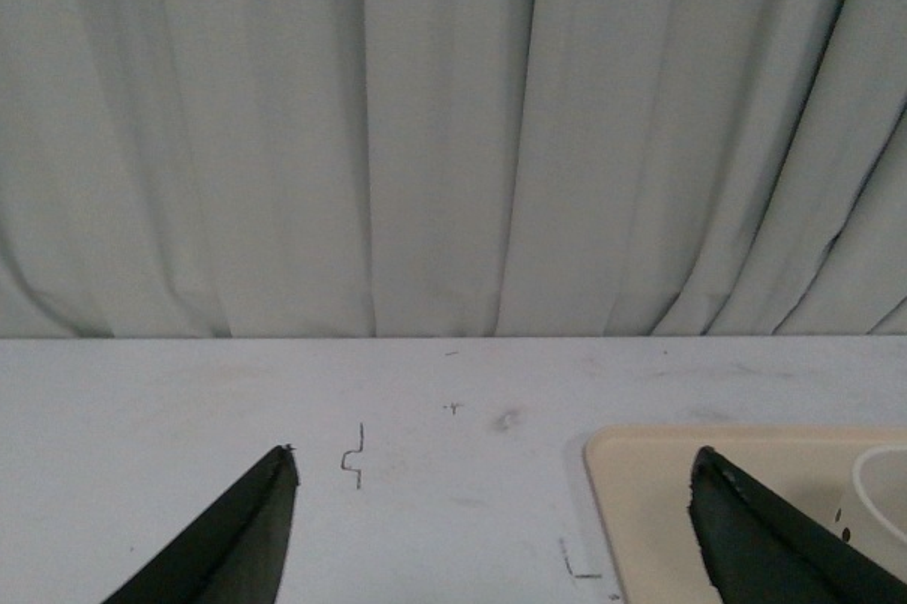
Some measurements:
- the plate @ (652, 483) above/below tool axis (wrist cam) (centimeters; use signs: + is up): -25.5
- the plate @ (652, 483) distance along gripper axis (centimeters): 24.8
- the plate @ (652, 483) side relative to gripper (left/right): right
